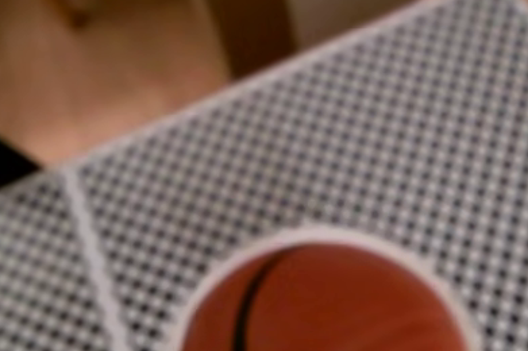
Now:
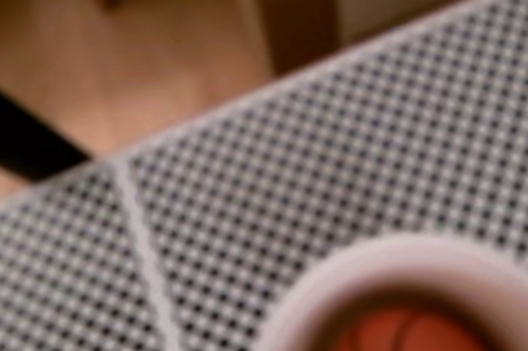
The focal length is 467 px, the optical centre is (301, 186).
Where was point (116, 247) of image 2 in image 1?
[65, 253]
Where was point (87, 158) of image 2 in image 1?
[37, 169]
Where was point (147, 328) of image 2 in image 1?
[95, 329]
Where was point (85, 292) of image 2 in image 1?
[35, 297]
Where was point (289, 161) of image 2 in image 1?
[232, 165]
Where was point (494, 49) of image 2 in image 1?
[421, 56]
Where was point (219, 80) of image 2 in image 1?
[187, 95]
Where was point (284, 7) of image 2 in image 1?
[238, 22]
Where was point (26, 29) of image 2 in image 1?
out of view
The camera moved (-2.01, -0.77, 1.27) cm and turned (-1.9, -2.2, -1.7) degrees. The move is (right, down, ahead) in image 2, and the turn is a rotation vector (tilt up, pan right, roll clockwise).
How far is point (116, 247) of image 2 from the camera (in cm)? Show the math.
In image 1: (65, 253)
Lens distortion: small
Without the rotation = (65, 253) rotated by (1.9, 2.2, 1.7) degrees = (86, 230)
Parallax in x = 86 - 116 = -30 px
Pixels from centre = 86 - 301 = -215 px
Depth = (focal length × move right - pixels from centre × move ahead) / parallax = (467 × (-2.01) - (-215) × 1.27) / (-30) = (-938.67 - (-273.05)) / (-30) = -665.62 / (-30) = 22.2 cm
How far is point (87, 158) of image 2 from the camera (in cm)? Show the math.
In image 1: (37, 169)
Lens distortion: small
Without the rotation = (37, 169) rotated by (1.9, 2.2, 1.7) degrees = (61, 147)
Parallax in x = 61 - 87 = -26 px
Pixels from centre = 61 - 301 = -240 px
Depth = (focal length × move right - pixels from centre × move ahead) / parallax = (467 × (-2.01) - (-240) × 1.27) / (-26) = (-938.67 - (-304.8)) / (-26) = -633.87 / (-26) = 24.4 cm
